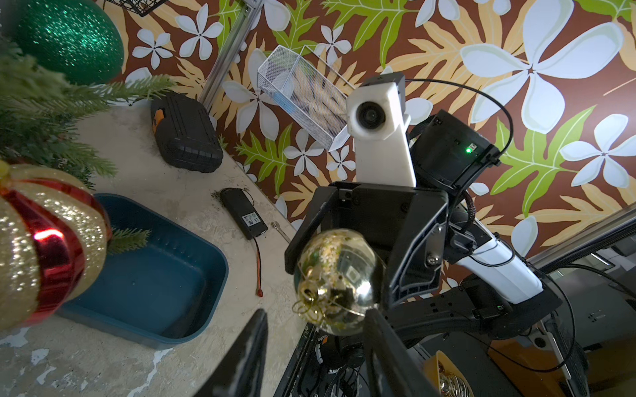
1. If a vertical line is drawn on the image halfway between the shiny gold ball and the green glitter ornament, is the shiny gold ball to its left or right?
(a) right
(b) left
a
2. A point one quarter of the way from the green glitter ornament toward the shiny gold ball lies on which side of the green glitter ornament, left or right?
(a) right
(b) left
a
3. Rejecting the object shown lower in the frame, which of the green glitter ornament or the shiny gold ball would be chosen?
(a) the shiny gold ball
(b) the green glitter ornament
b
